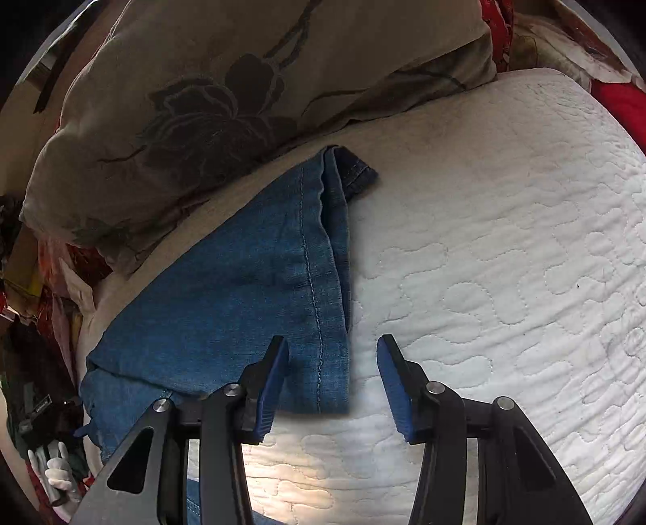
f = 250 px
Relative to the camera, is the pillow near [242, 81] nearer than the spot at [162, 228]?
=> yep
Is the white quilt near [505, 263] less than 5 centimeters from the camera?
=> nope
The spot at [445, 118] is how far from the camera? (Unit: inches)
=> The depth is 6.1 inches.
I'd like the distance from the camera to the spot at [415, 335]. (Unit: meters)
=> 0.115 meters, roughly.
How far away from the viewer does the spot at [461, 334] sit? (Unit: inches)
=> That's 4.1 inches.
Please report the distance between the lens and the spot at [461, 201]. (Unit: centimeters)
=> Roughly 12.7 centimeters.
